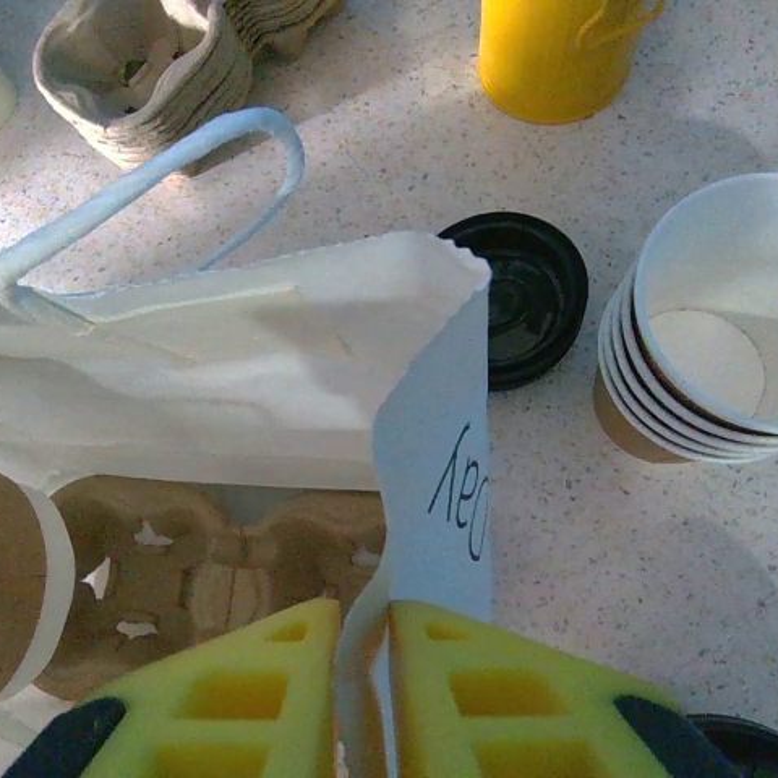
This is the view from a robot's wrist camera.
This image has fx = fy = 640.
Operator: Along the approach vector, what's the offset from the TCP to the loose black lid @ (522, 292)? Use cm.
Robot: around 25.3 cm
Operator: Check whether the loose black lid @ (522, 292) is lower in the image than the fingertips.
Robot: no
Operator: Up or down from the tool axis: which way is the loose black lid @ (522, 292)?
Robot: down
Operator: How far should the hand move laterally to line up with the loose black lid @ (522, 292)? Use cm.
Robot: right 8.5 cm
